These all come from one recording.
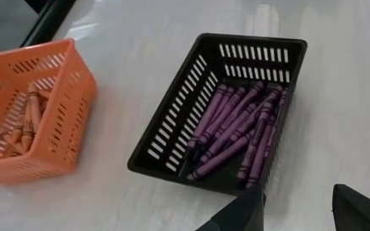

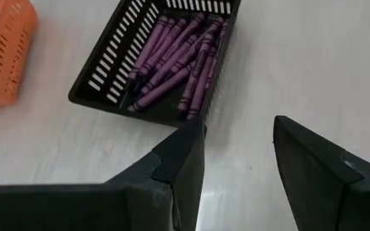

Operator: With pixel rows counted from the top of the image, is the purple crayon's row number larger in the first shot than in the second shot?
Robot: yes
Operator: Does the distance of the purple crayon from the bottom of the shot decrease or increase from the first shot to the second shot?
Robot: increase
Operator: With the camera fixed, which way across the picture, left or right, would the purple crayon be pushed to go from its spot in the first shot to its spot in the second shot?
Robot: left
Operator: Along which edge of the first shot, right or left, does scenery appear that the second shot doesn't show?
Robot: left
